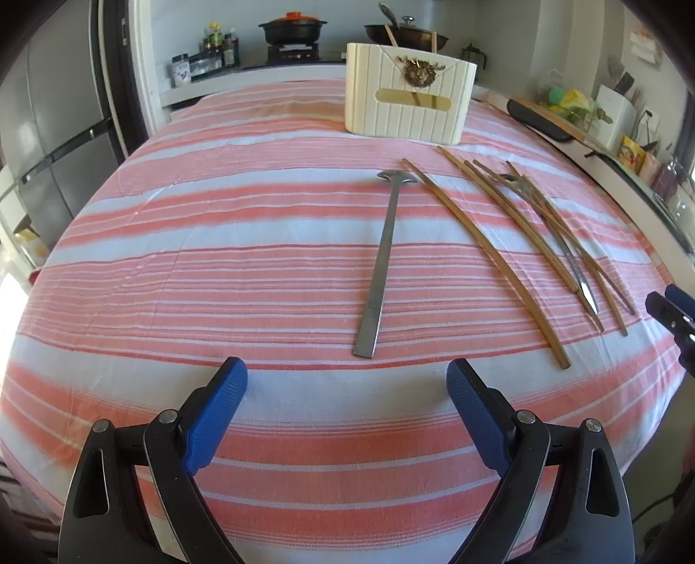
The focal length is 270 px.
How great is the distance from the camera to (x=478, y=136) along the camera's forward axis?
0.338 m

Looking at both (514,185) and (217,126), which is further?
(217,126)

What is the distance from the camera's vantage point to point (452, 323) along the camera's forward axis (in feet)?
0.438

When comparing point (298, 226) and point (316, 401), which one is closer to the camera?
point (316, 401)

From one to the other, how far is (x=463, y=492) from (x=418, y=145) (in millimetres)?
331

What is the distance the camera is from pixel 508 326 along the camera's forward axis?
0.434ft

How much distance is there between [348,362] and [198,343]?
7.6 centimetres

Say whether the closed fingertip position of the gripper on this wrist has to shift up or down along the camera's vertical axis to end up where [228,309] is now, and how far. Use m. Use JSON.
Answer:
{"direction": "up", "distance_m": 0.022}

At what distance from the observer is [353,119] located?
11.22 inches

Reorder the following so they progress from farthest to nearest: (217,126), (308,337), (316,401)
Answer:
(217,126), (308,337), (316,401)

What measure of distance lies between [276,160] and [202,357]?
20.6 centimetres

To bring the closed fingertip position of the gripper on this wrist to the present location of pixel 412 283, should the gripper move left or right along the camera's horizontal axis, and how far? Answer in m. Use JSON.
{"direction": "right", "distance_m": 0.039}

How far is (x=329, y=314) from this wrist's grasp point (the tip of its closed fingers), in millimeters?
23

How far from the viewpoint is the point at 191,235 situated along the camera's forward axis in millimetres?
170

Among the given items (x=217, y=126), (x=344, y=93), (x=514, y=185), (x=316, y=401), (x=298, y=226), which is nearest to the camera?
(x=316, y=401)

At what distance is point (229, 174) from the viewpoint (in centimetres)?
22.5

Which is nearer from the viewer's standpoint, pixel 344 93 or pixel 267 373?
pixel 267 373

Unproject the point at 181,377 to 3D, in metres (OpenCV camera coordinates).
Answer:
(-0.079, 0.044, 0.107)

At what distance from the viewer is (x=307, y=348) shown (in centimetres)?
12.3

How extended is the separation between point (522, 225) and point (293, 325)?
21.0 centimetres

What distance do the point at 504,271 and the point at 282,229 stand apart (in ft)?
0.507

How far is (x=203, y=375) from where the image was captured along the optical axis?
0.358 feet

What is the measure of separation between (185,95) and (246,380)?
2.757ft

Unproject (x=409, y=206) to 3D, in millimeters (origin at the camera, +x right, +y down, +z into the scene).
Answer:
(50, -62, 198)

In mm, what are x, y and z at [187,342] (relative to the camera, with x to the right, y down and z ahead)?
(-81, 28, 119)

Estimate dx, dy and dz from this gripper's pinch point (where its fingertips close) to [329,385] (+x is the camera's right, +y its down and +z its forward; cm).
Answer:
(-0.6, 0.8, -1.9)

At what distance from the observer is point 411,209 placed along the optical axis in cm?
19.6
